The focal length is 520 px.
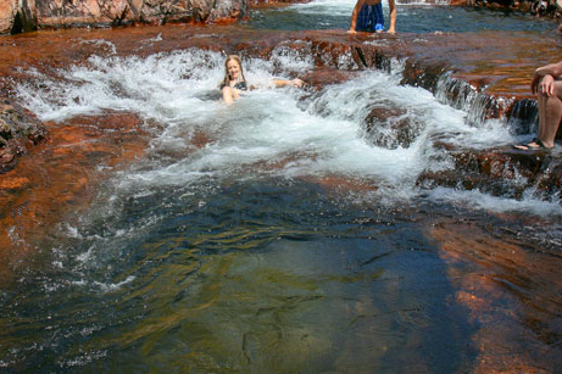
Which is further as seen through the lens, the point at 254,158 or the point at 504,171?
the point at 254,158

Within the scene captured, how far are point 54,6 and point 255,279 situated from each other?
9.08 metres

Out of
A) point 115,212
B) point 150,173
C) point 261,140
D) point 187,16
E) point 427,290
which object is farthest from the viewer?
point 187,16

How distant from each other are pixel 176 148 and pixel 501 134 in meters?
3.65

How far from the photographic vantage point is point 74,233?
4.21 m

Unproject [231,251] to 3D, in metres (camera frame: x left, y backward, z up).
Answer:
(0.38, -3.99, -0.48)

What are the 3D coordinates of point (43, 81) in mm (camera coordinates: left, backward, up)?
(3471, -7489, 1551)

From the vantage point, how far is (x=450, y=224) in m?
4.30

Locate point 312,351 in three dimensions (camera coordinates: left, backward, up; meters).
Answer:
(-0.17, -2.96, -0.90)

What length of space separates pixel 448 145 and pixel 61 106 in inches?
206

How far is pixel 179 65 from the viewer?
889 cm

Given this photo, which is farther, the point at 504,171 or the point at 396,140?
the point at 396,140

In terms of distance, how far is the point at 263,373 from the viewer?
2818 mm

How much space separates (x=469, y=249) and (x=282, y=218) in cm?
152

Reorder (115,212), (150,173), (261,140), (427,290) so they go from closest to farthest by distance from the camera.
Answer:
(427,290) → (115,212) → (150,173) → (261,140)

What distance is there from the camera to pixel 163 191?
497 centimetres

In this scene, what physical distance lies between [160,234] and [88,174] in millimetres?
1519

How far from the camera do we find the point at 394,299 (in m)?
3.39

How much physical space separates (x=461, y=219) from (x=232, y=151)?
8.94 feet

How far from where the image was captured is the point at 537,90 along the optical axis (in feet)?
15.9

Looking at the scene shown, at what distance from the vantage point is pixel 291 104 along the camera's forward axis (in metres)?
7.63

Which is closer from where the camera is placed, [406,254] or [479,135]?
[406,254]

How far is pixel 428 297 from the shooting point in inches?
133
